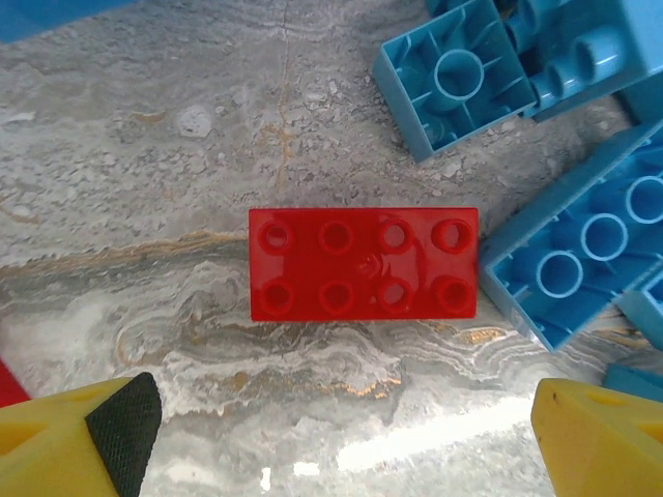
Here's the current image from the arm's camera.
Figure out whether the light blue lego at column 450, row 78 lies left or right of the hand.
Right, as far as I can tell.
Does the red lego at column 325, row 264 lie closer than 2.3in to the tips of the claw?
Yes.
What is the depth value of the light blue lego at column 450, row 78? (Unit: inches) Round it.
5in or so.
